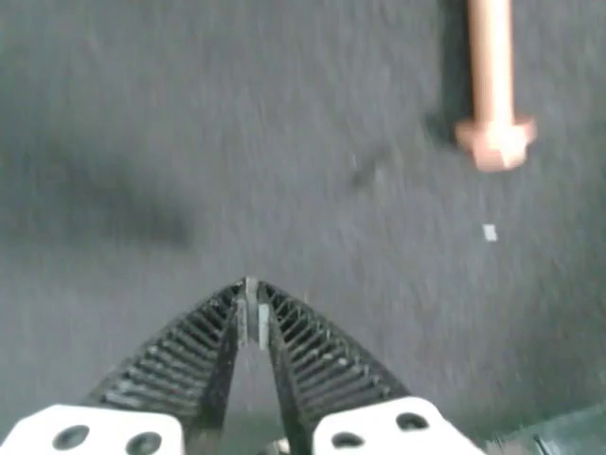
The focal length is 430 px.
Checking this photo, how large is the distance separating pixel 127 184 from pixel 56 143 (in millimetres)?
23

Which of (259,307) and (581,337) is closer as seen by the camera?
(259,307)

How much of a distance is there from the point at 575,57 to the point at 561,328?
105 millimetres

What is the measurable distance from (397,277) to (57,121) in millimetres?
121

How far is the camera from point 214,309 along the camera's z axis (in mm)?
113

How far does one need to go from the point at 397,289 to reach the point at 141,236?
0.305 ft

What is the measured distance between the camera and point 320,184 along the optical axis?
0.136 metres

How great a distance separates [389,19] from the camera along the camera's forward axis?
0.372ft

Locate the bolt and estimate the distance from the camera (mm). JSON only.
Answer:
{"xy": [493, 84], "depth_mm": 119}

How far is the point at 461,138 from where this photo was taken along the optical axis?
0.130m

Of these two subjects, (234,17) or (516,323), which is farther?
(516,323)

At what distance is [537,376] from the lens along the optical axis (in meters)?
0.183

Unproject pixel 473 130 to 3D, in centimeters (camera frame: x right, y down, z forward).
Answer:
(5.3, -2.6, 12.7)

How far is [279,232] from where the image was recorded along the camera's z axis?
144 millimetres

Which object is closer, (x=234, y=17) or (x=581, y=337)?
(x=234, y=17)

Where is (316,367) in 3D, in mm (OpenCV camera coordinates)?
(5, 31, 92)

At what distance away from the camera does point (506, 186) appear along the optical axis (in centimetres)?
14.1

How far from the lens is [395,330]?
0.554ft
